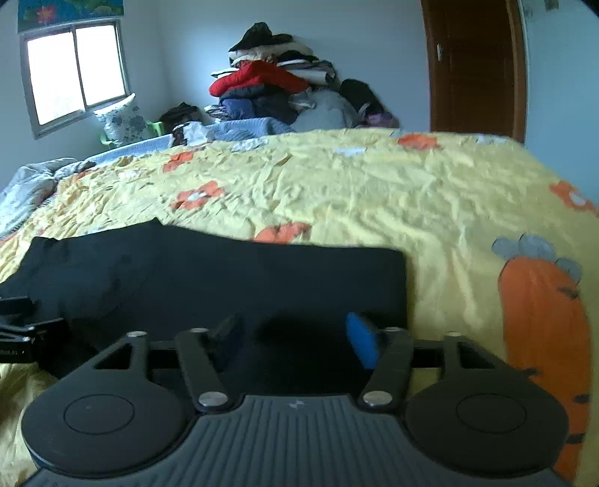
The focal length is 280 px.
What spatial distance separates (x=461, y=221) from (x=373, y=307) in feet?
0.520

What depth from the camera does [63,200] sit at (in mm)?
565

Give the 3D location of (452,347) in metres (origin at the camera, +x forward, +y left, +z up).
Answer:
(0.076, -0.050, -0.031)

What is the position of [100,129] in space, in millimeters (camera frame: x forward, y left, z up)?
(1853, 1727, 1074)

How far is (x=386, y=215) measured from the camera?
0.280 metres

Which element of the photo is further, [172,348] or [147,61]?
[147,61]

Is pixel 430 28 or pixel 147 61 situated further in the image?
pixel 147 61

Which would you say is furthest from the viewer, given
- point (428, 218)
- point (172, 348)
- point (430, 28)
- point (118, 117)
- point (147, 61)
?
point (147, 61)

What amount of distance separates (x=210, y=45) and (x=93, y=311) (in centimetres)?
292.6

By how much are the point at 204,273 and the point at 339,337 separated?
12.0 centimetres

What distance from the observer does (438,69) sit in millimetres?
1679

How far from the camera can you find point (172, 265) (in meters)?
0.233

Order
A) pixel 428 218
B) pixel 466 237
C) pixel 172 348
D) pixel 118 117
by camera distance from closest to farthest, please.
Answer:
pixel 172 348 < pixel 466 237 < pixel 428 218 < pixel 118 117

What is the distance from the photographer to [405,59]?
5.772ft

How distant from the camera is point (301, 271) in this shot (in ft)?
0.689

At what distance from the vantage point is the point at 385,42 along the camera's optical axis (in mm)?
1726

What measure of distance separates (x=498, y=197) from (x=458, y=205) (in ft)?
0.223

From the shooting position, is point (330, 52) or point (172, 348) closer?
point (172, 348)

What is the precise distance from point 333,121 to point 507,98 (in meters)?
1.533

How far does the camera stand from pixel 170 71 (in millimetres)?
2391

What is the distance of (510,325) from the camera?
0.475ft

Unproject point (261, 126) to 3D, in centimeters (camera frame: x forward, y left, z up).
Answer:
(99.2, 13.5, 47.8)

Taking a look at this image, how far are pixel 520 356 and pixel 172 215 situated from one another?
1.384 ft
